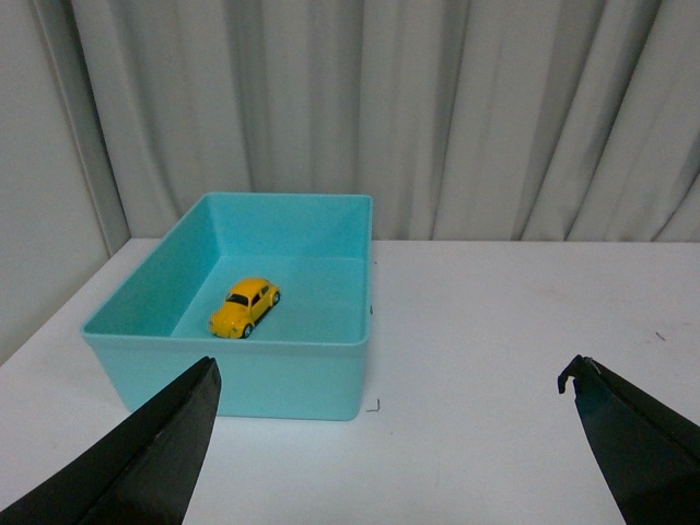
<question>How do the spot at <436, 271> and the spot at <268, 442> compare, which is closer to the camera?</question>
<answer>the spot at <268, 442></answer>
<question>How far apart, point to point, are the spot at <245, 322> and the spot at <329, 315>? A rough figure will do. Spell it out.</question>
<answer>one hundred two millimetres</answer>
<question>How far away does the spot at <586, 362> sit from the point where this was shot? A rough figure will do. Spell it out.</question>
<answer>ninety-five millimetres</answer>
<question>Report the depth value at the spot at <329, 315>. A rough figure will do. Spell it out.</question>
<answer>five hundred thirty-one millimetres</answer>
